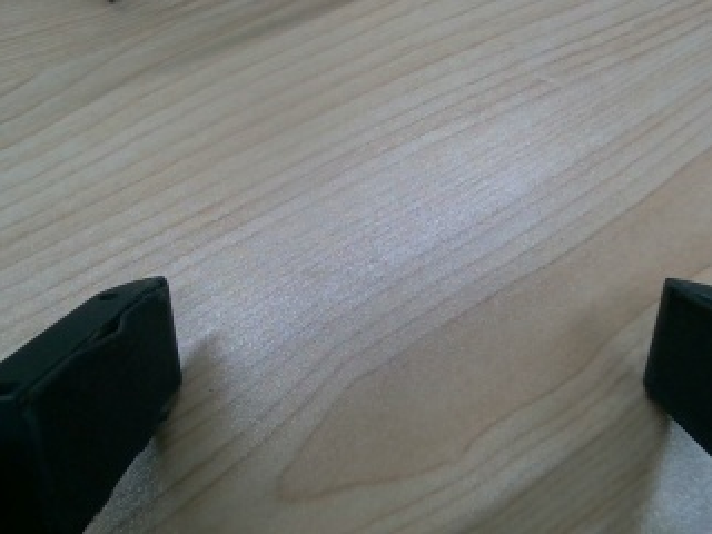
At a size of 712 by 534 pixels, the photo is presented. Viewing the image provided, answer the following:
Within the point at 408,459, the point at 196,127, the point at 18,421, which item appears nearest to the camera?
the point at 18,421

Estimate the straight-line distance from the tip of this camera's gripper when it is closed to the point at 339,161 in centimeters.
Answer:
3.8

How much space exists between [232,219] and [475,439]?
7.2 cm

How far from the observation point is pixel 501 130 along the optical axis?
4.97 inches

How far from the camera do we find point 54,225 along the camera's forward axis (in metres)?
0.113

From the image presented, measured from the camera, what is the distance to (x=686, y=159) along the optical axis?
12.2 cm

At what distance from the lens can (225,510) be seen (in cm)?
8.7

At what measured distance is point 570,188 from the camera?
118mm

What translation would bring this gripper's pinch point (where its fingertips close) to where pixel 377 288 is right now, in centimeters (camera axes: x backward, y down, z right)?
(0.6, -0.2, -0.7)

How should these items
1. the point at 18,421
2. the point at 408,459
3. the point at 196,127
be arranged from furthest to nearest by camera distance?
the point at 196,127 > the point at 408,459 > the point at 18,421

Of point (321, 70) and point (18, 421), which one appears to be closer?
point (18, 421)

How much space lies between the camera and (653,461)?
0.298 ft

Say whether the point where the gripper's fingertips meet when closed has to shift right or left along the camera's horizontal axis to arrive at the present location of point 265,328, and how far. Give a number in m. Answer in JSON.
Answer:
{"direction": "left", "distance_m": 0.031}

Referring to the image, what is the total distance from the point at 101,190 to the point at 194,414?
0.061 m

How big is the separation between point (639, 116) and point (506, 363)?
8.1 centimetres

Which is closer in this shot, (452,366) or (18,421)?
(18,421)

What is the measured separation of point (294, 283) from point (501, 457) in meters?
0.055

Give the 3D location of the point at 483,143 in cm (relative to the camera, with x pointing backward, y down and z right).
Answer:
(-12.4, -3.2, 3.3)

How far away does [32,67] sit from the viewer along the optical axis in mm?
136

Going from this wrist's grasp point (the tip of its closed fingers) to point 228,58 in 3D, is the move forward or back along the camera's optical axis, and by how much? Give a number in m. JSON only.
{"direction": "forward", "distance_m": 0.025}

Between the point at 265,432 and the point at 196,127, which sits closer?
the point at 265,432

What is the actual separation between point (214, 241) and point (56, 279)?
0.116 ft

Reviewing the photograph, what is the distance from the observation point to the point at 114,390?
68mm

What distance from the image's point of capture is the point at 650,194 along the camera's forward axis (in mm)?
117

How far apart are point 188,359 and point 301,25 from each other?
10.3 cm

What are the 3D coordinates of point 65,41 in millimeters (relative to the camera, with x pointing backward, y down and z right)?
(-141, -66, -85)

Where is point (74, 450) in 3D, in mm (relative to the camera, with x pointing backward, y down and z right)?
(-61, 23, -36)
